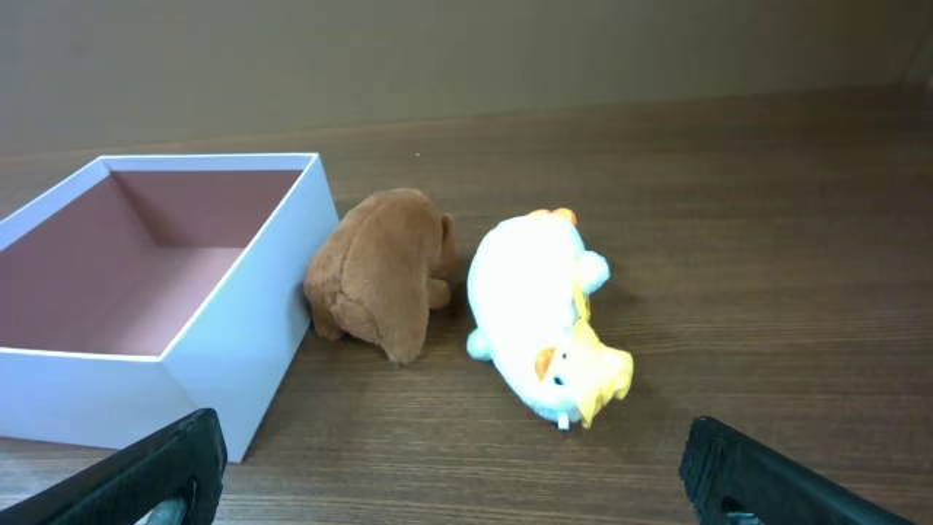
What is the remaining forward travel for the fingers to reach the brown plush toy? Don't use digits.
Eighteen centimetres.
